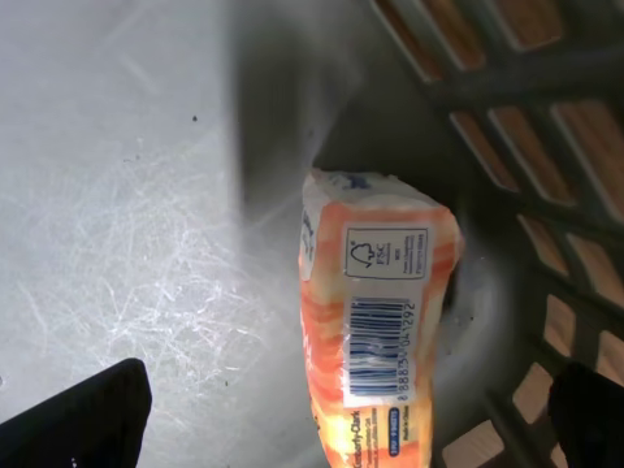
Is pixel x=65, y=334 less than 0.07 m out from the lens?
nope
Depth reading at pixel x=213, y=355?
about 0.156 m
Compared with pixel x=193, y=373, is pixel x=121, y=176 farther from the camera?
nope
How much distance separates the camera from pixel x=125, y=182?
about 0.138 m
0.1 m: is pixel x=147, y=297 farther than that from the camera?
yep
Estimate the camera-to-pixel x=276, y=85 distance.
about 0.133 m
